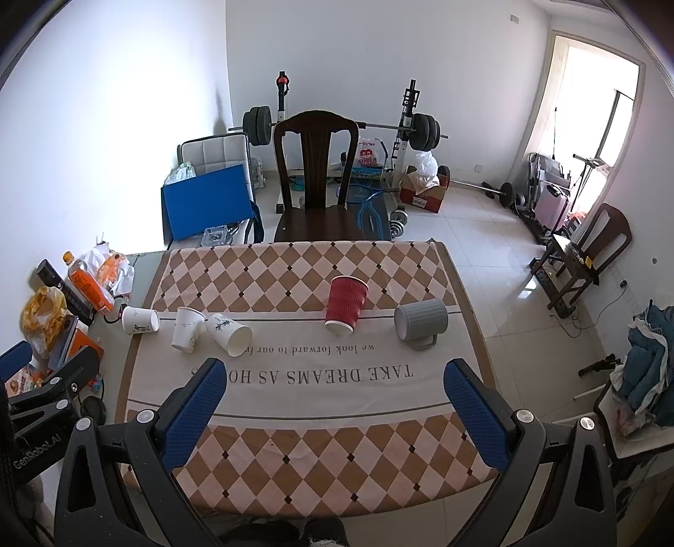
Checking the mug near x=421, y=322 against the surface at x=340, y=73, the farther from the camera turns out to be the surface at x=340, y=73.
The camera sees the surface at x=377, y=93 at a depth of 1.8 meters.
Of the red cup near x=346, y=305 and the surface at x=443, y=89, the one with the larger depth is the surface at x=443, y=89.
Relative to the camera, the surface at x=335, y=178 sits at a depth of 2.2 meters.
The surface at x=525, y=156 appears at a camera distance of 2.0 meters.
